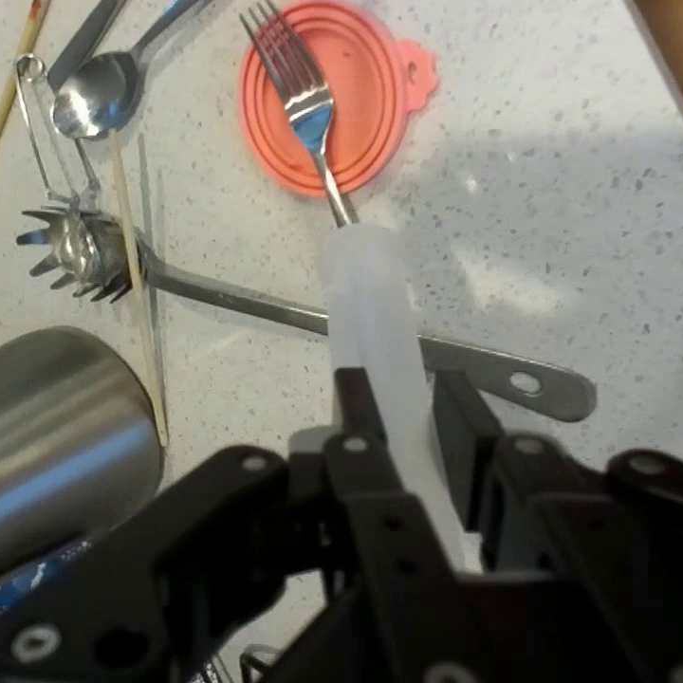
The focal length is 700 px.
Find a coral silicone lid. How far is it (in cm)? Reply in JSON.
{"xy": [379, 74], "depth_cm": 31.9}
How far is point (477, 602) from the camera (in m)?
0.09
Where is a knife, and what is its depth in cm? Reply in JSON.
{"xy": [89, 34], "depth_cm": 40.9}
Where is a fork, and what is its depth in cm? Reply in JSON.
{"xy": [287, 60], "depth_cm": 33.6}
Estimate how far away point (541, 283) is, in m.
0.32
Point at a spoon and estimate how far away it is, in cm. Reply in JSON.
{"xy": [98, 98], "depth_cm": 39.2}
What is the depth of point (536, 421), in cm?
34.2
